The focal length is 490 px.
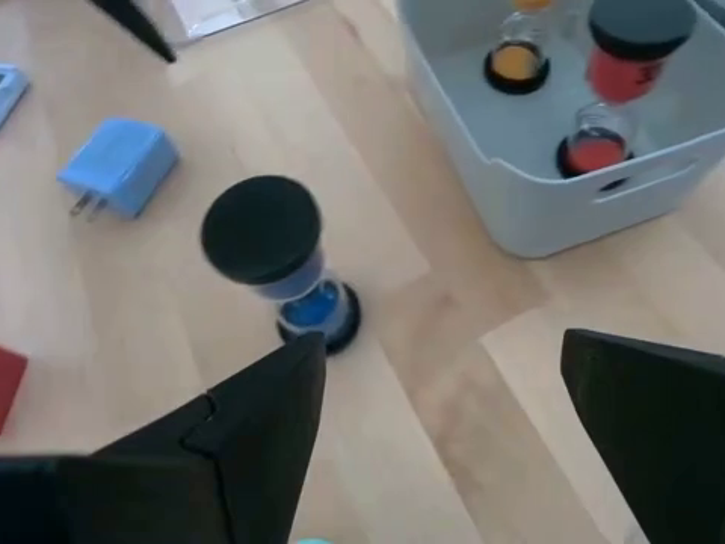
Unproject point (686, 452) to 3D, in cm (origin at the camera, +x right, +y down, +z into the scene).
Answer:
(4.5, 2.5, 6.5)

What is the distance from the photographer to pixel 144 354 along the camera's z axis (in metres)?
0.28

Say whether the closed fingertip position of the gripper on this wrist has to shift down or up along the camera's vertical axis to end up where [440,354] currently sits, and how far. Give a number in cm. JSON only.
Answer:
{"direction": "down", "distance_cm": 2.5}

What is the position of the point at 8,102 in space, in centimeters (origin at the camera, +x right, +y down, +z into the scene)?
(-26.4, -12.7, 39.0)

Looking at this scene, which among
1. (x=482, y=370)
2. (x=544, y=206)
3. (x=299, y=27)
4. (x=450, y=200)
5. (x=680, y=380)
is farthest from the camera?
(x=299, y=27)

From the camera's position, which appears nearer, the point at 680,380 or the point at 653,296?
the point at 680,380

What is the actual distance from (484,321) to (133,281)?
208mm

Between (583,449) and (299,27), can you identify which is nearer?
(583,449)

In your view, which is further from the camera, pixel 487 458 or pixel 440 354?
pixel 440 354

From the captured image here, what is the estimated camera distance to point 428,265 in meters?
0.28

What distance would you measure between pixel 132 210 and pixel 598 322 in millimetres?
287

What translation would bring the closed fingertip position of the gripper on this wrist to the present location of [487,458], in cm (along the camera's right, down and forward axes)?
(3.9, 7.0, 12.2)

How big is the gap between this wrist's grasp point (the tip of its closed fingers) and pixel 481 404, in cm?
14.8

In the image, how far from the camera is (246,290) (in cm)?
29.3

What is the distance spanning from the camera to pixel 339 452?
0.24 m

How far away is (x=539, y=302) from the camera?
26.3 centimetres

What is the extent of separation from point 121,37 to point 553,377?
1.407 ft

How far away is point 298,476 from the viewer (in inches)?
3.49

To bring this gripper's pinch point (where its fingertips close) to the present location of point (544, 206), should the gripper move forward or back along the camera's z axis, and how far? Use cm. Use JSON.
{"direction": "forward", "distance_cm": 11.4}

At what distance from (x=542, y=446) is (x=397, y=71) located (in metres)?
0.28

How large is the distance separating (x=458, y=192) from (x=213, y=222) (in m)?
0.16

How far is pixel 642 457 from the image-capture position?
2.98 inches

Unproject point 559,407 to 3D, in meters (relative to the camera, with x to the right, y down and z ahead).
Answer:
(0.097, 0.067, 0.235)

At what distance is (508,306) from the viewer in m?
0.26

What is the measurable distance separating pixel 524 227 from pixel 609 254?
0.06 meters

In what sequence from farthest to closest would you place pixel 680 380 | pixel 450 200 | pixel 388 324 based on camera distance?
pixel 450 200 > pixel 388 324 > pixel 680 380

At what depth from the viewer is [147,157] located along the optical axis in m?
0.32
